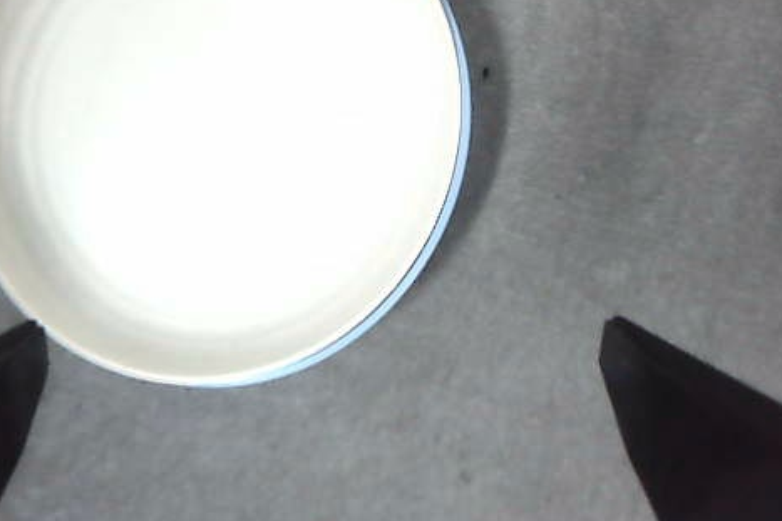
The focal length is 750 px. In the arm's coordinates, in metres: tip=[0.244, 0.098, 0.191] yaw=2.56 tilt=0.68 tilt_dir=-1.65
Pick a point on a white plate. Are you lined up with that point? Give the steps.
White plate: at (211, 118)
Going straight down, the gripper lands at: (485, 336)
Error right in the image ~ -0.109 m
Error up in the image ~ 0.088 m
Image right, in the arm's axes = (cos(yaw), sin(yaw)) = (cos(2.56), sin(2.56)) = (-0.836, 0.549)
Image up, in the arm's axes = (-sin(yaw), cos(yaw)) = (-0.549, -0.836)
Move = error right * image right + error up * image up = -0.109 * (-0.836, 0.549) + 0.088 * (-0.549, -0.836) = (0.043, -0.133) m
Target = tip + move = (0.244, 0.098) + (0.043, -0.133) = (0.287, -0.035) m
Length of the move = sqrt(0.043**2 + (-0.133)**2) = 0.140 m
Lined up (within 0.02 m)? 0.140 >= 0.02, so no
